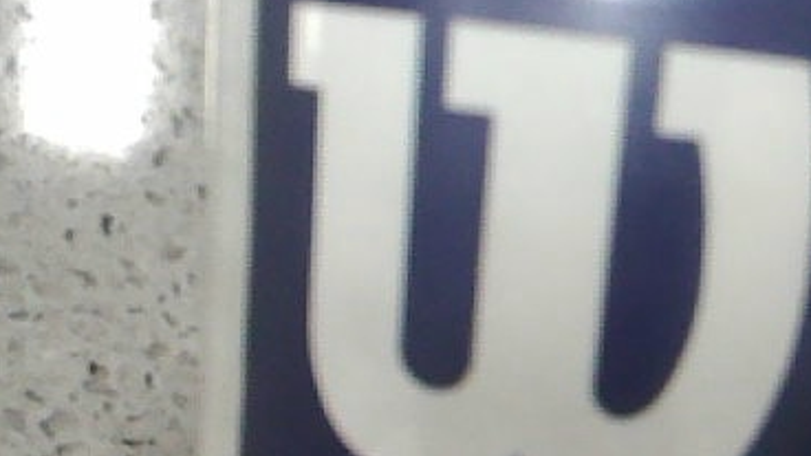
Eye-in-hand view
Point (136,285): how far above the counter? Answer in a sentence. It's 0.0 centimetres up.
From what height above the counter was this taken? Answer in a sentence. The camera is at 13.8 centimetres.
